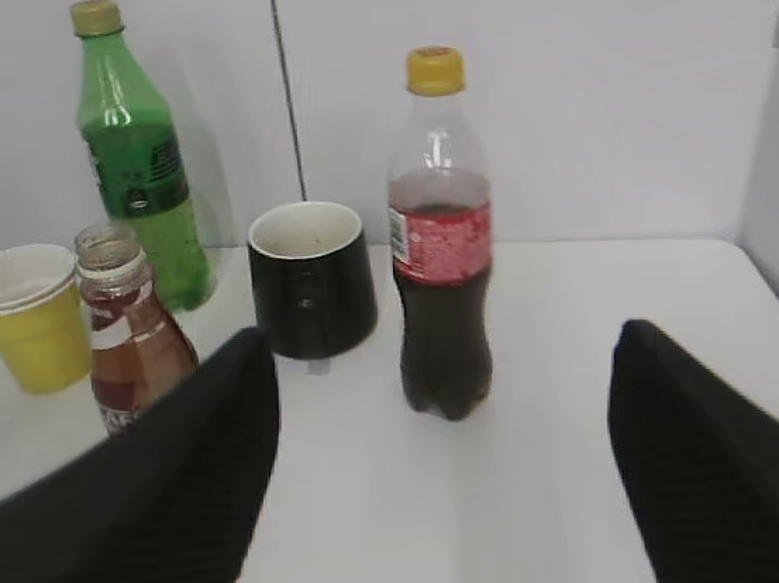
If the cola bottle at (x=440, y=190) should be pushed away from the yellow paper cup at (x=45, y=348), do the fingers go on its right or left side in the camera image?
Left.
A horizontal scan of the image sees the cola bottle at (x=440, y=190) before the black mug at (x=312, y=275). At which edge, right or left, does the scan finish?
Left.
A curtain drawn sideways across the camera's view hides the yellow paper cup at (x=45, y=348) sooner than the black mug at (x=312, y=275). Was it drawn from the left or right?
Left.
